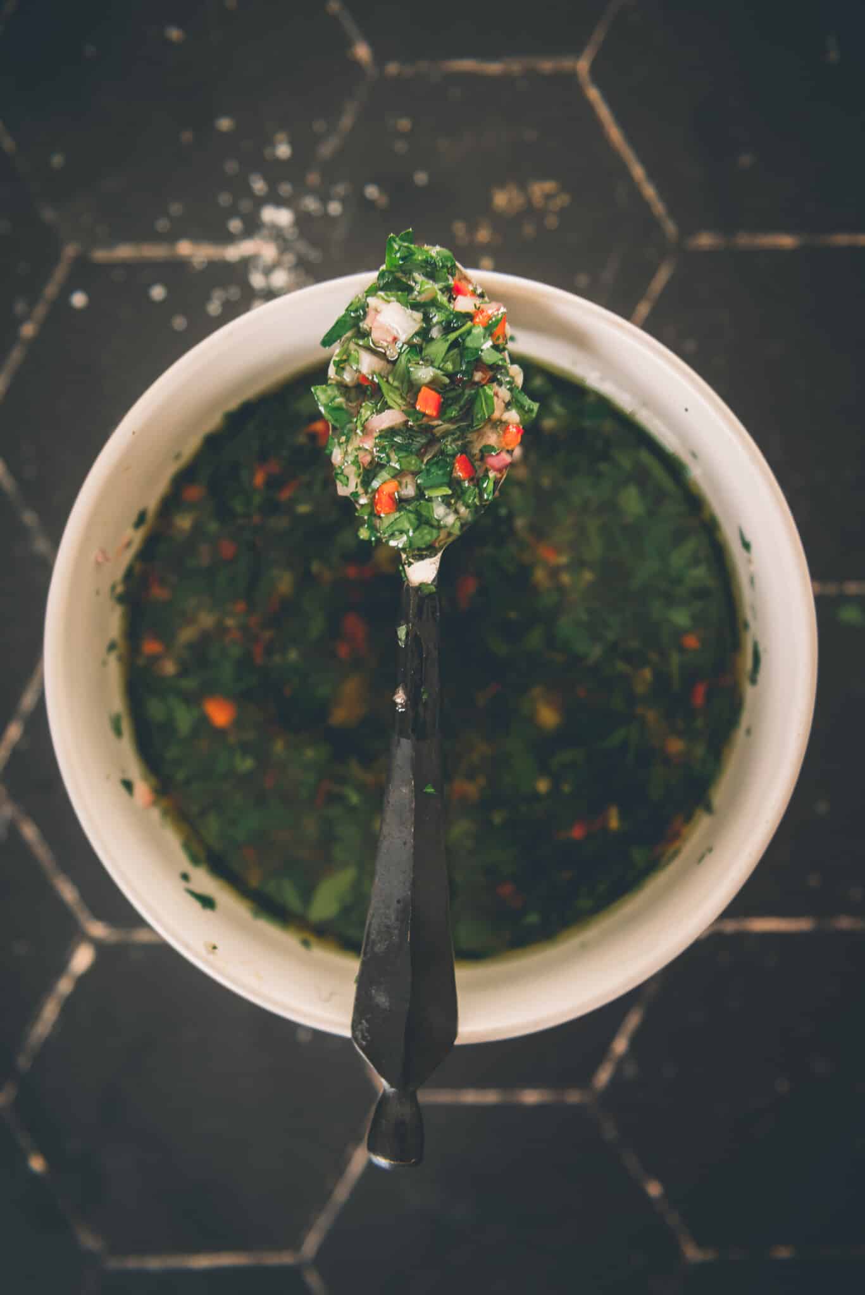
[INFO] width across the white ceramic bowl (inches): 5.5
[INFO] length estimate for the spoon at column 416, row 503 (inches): 6.0
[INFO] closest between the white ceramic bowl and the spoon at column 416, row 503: spoon
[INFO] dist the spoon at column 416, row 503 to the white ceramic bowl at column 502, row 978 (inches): 3.8
